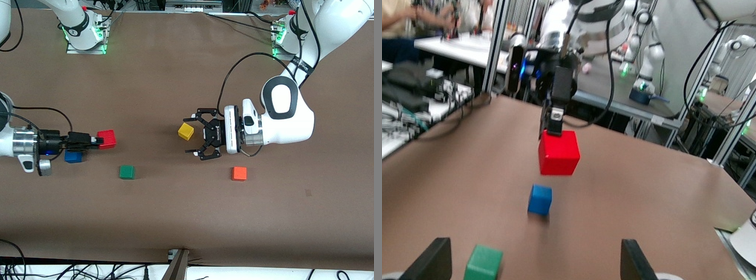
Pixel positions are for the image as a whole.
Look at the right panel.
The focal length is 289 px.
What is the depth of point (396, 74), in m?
1.169
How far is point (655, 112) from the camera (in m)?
2.158
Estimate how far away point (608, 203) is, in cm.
83.8
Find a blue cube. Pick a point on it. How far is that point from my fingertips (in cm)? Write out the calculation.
Where the fingertips would meet: pixel (537, 243), depth ≈ 16.4 cm
Blue cube: pixel (540, 199), depth ≈ 69.3 cm
Ahead = object depth - fingertip depth = 69.3 - 16.4 = 52.9 cm
Right of the fingertips ≈ -2.7 cm
Down from the fingertips ≈ 9.2 cm
Total distance = √(ahead² + right² + down²) = √(52.9² + (-2.7)² + 9.2²) = 53.8 cm
